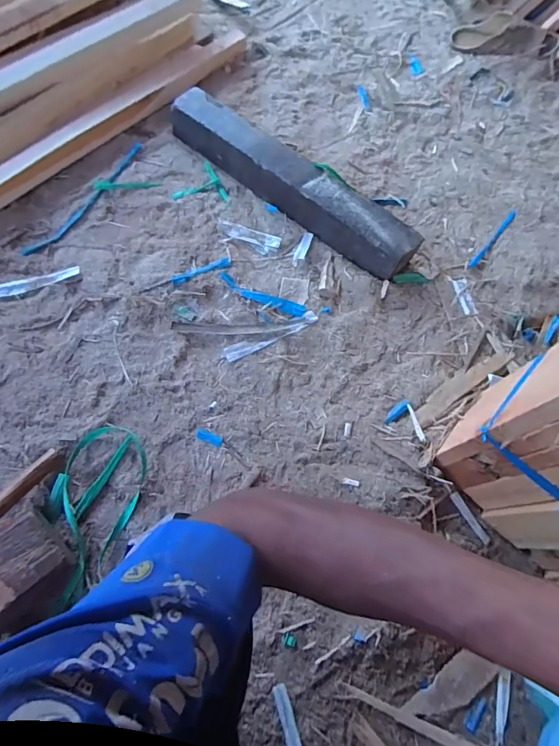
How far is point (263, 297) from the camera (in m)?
0.95
